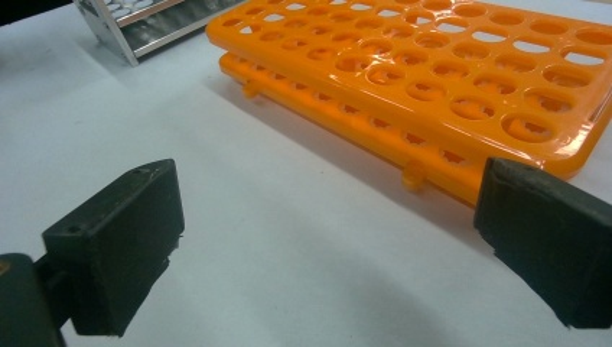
### What is the Euclidean distance between the orange rack seen at (446, 80) and the metal rack seen at (136, 22)?
about 29.0 centimeters

### What distance separates the orange rack seen at (446, 80) from the camera?
about 15.2 centimeters

### Of the metal rack seen at (136, 22) and point (32, 148), which lies nearer to the camera?
point (32, 148)

### Does point (599, 177) lie beyond 8.7 centimeters of the camera? Reply YES or NO.
YES

### camera to point (491, 129) distance pls
about 12.7 centimeters

### Compute the depth of point (488, 177) in camera coordinates.
about 7.7 centimeters

### So how far is point (488, 177) from point (419, 178)?
about 8.1 centimeters

